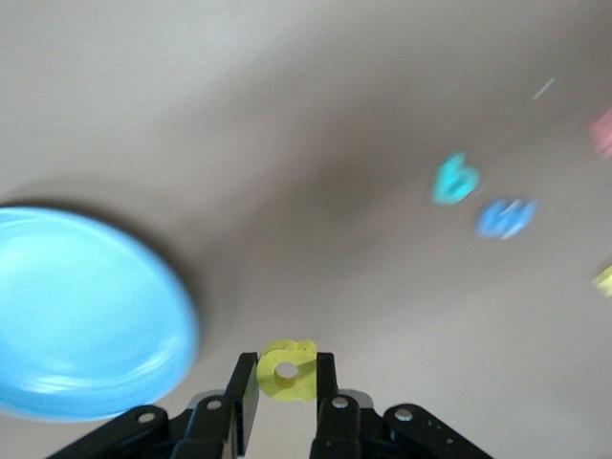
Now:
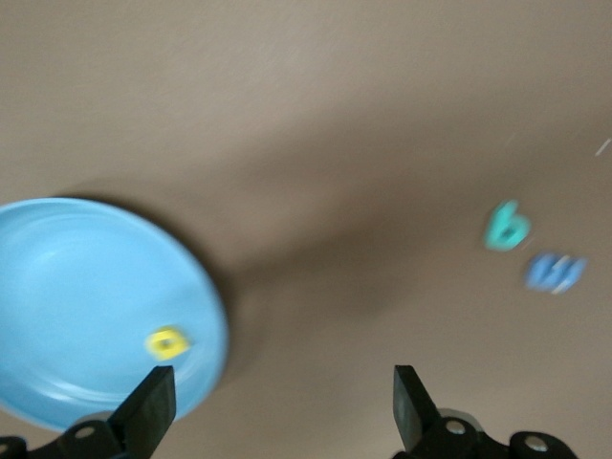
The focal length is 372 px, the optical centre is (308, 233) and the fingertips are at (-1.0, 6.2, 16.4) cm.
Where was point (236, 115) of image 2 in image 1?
[163, 99]
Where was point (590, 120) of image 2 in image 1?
[527, 62]
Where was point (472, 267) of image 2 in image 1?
[423, 223]
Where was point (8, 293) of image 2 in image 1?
out of view
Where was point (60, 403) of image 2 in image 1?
[54, 394]
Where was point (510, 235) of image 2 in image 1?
[457, 188]
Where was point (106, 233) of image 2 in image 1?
[52, 236]
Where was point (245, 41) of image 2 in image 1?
[156, 18]
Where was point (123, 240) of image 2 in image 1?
[71, 240]
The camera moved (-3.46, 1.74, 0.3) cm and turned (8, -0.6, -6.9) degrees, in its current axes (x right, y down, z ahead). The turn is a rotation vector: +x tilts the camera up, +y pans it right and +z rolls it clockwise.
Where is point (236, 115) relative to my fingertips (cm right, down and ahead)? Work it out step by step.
Same point in image 1: (163, 99)
Lens distortion: small
With the camera's turn undone = (163, 99) rotated by (-8, 0.6, 6.9) degrees = (187, 140)
Parallax in x = 187 - 236 = -49 px
Pixels from centre = 187 - 308 = -121 px
Depth = (focal length * move right - pixels from centre * move ahead) / parallax = (372 * (-3.46) - (-121) * 0.3) / (-49) = (-1287.12 - (-36.3)) / (-49) = -1250.82 / (-49) = 25.5 cm
Right of the camera = (x - centre x) * depth / focal length = (236 - 308) * 25.5 / 372 = -4.9 cm
Down from the camera = (y - centre y) * depth / focal length = (115 - 233) * 25.5 / 372 = -8.1 cm
From the fingertips = (right, down, depth) - fingertips = (-4.9, -8.1, 25.5) - (-1.0, 6.2, 16.4) = (-3.9, -14.3, 9.1) cm
Is that point where the fingertips would close? no
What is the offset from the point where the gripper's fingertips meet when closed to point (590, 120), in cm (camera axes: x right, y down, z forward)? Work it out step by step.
Same point in image 1: (527, 62)
Lens distortion: small
With the camera's turn undone = (527, 62) rotated by (-8, 0.6, 6.9) degrees = (537, 147)
Parallax in x = 537 - 590 = -53 px
Pixels from centre = 537 - 308 = 229 px
Depth = (focal length * move right - pixels from centre * move ahead) / parallax = (372 * (-3.46) - 229 * 0.3) / (-53) = (-1287.12 - 68.7) / (-53) = -1355.82 / (-53) = 25.6 cm
Right of the camera ≈ 19.6 cm
Down from the camera ≈ -8.0 cm
From the fingertips = (right, down, depth) - fingertips = (19.6, -8.0, 25.6) - (-1.0, 6.2, 16.4) = (20.6, -14.2, 9.2) cm
Is that point where the fingertips would close? no
